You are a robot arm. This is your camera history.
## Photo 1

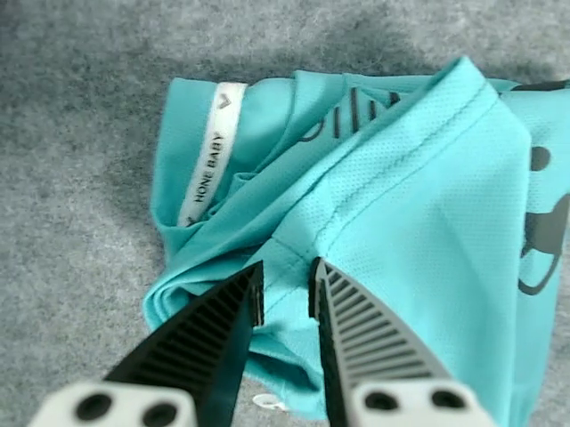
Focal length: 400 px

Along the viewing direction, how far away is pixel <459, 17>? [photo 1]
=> around 0.143m
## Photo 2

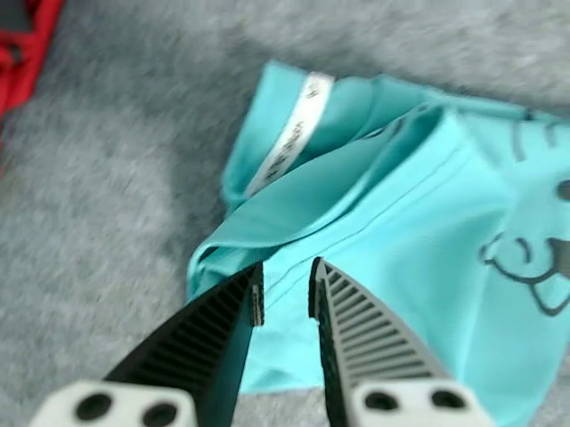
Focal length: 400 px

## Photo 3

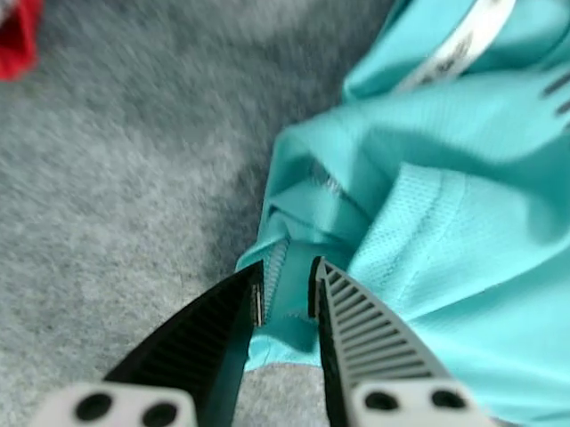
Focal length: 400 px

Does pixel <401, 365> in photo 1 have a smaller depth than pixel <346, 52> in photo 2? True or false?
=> true
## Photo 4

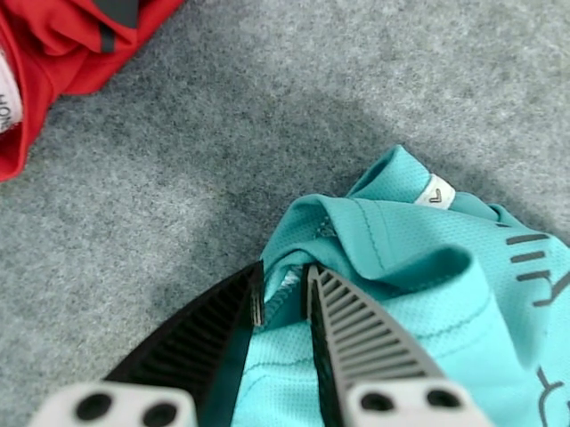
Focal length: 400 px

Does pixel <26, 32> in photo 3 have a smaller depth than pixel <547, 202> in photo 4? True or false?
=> true
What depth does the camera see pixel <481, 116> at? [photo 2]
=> around 0.159m
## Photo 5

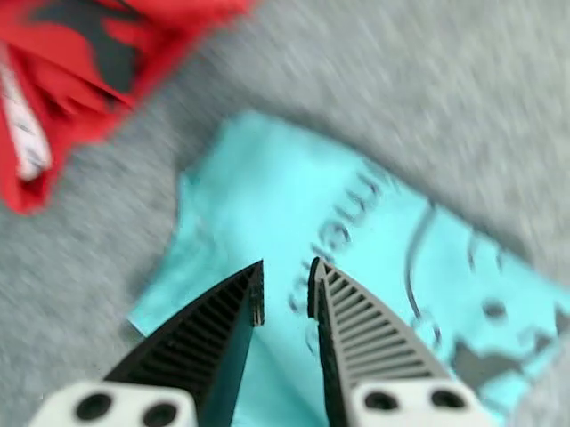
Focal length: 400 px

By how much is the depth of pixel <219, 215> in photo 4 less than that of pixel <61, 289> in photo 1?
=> 0.036m
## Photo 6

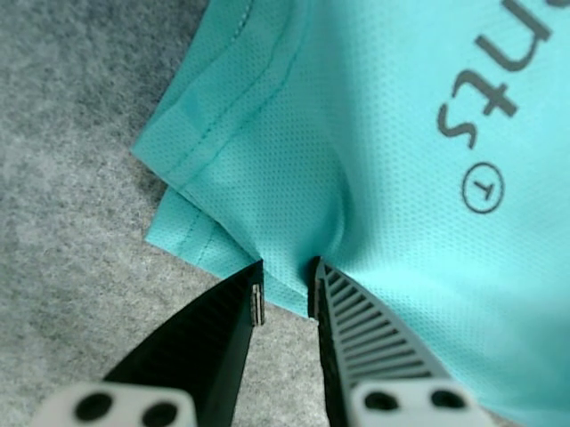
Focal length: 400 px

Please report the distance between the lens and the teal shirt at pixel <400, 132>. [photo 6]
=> around 0.113m
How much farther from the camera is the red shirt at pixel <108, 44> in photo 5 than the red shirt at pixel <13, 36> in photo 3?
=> 0.031m
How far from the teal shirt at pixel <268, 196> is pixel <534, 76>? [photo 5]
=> around 0.132m
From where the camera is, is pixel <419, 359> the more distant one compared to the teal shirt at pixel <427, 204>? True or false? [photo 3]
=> false
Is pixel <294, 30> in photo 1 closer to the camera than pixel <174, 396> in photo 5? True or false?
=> false
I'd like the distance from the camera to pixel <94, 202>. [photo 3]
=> around 0.152m
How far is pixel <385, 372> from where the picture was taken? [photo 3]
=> around 0.081m
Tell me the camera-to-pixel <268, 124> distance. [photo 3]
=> around 0.141m
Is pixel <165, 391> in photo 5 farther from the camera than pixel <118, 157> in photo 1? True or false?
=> false
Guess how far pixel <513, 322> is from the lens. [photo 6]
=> around 0.149m
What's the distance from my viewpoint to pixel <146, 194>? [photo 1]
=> around 0.168m
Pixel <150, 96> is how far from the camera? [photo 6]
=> around 0.113m
